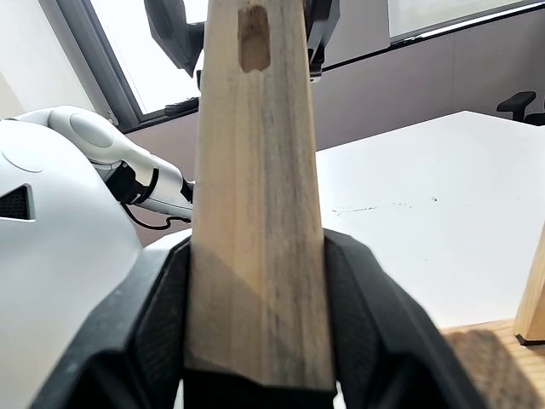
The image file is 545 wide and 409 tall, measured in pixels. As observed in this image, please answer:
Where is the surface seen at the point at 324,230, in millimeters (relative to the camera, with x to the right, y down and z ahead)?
(20, 4, 90)

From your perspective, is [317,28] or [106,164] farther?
[106,164]

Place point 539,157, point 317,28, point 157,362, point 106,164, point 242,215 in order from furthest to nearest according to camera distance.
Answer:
point 539,157 > point 106,164 > point 317,28 > point 242,215 > point 157,362

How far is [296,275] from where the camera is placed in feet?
0.253

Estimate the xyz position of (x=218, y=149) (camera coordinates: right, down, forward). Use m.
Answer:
(-0.018, -0.025, 0.094)

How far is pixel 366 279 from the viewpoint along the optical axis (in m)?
0.063

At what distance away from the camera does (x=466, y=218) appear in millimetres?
411

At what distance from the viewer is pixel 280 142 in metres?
0.091

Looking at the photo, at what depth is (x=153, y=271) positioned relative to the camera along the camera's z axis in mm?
66

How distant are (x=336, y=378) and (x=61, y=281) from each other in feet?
0.599

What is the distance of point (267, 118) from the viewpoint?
0.308 feet

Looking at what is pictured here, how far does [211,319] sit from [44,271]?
0.495 feet

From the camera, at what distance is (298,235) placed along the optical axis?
0.081 m

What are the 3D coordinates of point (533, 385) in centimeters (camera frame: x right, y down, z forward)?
(21.1, 13.2, 19.8)

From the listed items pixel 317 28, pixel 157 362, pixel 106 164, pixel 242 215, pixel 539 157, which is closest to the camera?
pixel 157 362

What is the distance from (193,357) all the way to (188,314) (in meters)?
0.012

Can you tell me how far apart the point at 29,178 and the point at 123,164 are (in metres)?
0.157

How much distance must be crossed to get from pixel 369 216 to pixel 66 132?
0.462 meters

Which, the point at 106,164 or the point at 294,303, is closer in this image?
the point at 294,303

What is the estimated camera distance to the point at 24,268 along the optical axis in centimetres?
15.2

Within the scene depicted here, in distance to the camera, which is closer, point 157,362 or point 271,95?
point 157,362

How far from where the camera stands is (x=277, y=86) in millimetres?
97

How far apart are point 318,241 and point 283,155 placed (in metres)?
0.032
